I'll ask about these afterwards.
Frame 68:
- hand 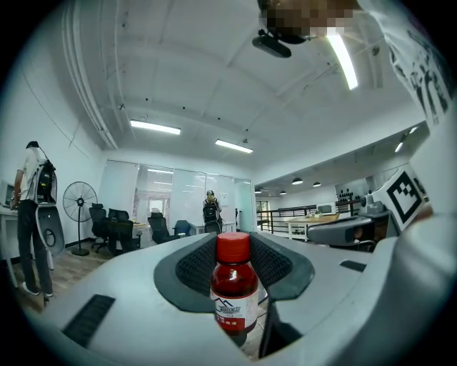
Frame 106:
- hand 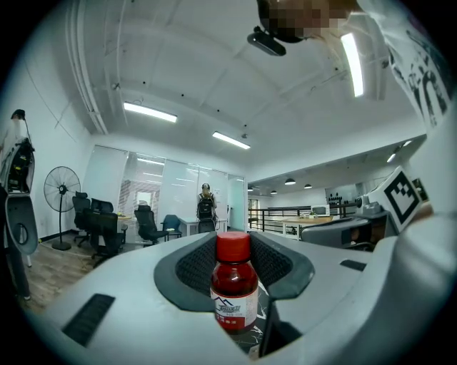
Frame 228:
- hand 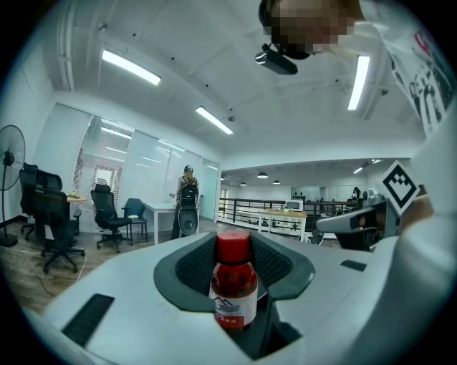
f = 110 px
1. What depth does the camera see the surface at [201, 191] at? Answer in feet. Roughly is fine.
Approximately 15 ft.
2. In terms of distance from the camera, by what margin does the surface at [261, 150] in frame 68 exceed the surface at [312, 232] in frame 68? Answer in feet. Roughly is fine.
Approximately 14 ft.
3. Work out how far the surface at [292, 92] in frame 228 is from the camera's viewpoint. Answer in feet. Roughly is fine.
Approximately 7 ft.
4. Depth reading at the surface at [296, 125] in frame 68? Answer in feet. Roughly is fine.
Approximately 10 ft.
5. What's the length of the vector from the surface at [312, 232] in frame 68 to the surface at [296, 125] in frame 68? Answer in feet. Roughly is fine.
Approximately 13 ft.
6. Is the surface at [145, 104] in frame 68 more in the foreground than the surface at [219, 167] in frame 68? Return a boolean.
True
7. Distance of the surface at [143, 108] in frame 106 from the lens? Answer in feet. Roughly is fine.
Approximately 5 ft.
